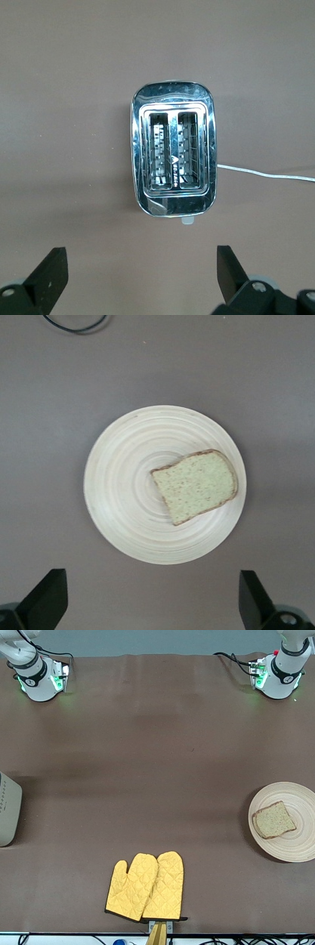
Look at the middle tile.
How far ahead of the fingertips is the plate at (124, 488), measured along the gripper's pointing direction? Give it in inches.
about 16.0 in
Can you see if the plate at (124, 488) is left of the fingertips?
yes
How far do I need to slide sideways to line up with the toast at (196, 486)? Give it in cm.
5.5 cm to the right
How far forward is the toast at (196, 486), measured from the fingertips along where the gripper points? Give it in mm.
about 385 mm
